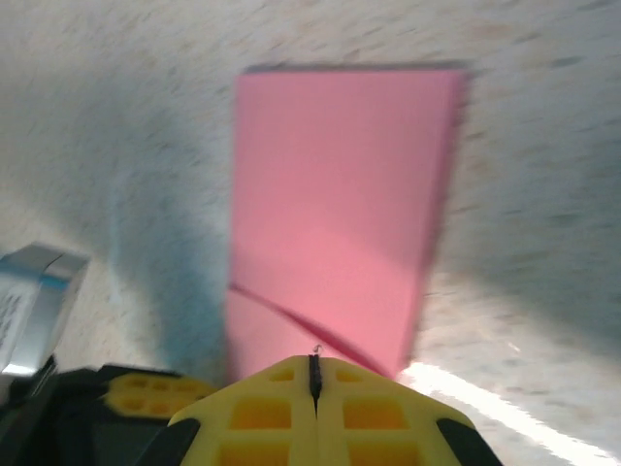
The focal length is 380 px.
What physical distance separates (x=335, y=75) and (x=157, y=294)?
17.2 centimetres

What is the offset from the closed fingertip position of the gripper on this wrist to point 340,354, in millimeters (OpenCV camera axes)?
(10, 11, 55)

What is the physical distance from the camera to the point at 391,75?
12.3 cm

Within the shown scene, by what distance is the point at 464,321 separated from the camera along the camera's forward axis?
11.7 centimetres

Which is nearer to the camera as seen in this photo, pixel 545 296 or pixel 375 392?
pixel 375 392

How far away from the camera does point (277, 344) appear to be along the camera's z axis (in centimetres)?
17.2

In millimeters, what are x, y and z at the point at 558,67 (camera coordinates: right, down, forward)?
(62, -43, 95)

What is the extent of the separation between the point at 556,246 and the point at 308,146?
90mm

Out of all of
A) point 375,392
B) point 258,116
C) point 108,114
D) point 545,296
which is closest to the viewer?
point 375,392

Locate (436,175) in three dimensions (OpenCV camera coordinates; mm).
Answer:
(39, -19, 118)

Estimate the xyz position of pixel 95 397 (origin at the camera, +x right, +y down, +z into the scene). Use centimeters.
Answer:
(-9.5, 7.1, 16.5)

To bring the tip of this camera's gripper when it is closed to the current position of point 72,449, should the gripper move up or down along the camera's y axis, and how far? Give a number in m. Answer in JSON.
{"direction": "down", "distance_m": 0.048}

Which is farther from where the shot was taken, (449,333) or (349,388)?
(449,333)

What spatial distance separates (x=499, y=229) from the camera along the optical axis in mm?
108

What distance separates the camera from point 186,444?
0.183 feet

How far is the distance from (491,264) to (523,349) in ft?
0.084

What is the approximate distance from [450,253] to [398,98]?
52 mm

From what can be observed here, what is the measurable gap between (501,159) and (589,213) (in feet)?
0.083

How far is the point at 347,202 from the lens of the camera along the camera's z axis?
5.49 inches

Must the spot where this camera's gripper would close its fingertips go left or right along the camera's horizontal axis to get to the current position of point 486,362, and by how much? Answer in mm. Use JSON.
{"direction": "right", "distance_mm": 52}

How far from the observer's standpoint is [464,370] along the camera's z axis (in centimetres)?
11.9

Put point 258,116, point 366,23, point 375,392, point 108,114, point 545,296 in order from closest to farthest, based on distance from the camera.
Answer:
1. point 375,392
2. point 545,296
3. point 366,23
4. point 258,116
5. point 108,114

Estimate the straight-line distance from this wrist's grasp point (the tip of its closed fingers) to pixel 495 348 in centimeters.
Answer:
5.7

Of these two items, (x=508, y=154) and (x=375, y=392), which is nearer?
(x=375, y=392)

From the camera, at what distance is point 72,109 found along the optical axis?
28.6 centimetres

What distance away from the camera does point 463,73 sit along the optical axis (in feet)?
0.357

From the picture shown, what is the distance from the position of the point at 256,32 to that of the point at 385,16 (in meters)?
0.061
